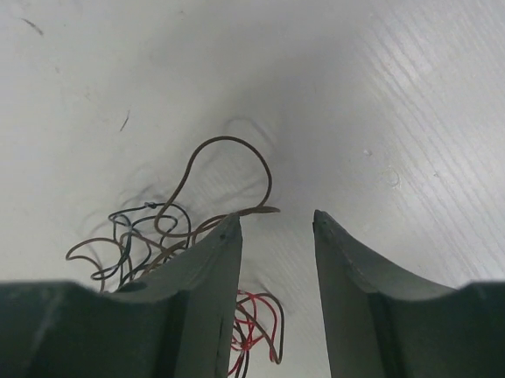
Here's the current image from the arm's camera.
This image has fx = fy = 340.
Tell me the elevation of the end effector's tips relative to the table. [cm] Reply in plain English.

The tips are 4.0 cm up.

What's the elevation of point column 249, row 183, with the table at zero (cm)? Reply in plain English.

It's 0.0 cm up.

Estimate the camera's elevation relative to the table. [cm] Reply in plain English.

It's 17.4 cm up.

